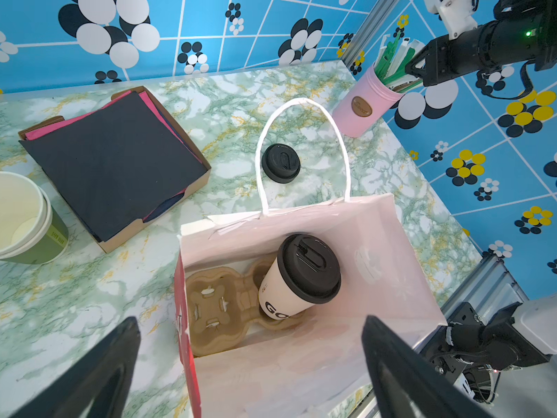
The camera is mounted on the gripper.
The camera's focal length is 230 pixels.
[request] Align with the cardboard tray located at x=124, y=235: left or right?
[reply] Hmm, left.
[request] What's the fingertip-to-target distance if the target is the pink napkins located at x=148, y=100? Roughly is fine.
[reply] About 41 cm straight-line.
[request] Is the black napkin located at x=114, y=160 leftward or rightward of the gripper?
[reply] The answer is left.
[request] With respect to the gripper, is the cardboard carrier located on the left or on the right?
[reply] It's left for the cardboard carrier.
[request] Is the pointing axis of your fingers within 4.7 cm of the loose lid? Reply YES or NO.
[reply] NO.
[request] How far past the fingertips, in the pointing direction, is the black napkin? Roughly is fine.
[reply] Roughly 29 cm ahead of the tips.
[request] Tell me the along-axis distance from the gripper's tips to the cardboard carrier. Roughly is fine.
[reply] 16 cm.
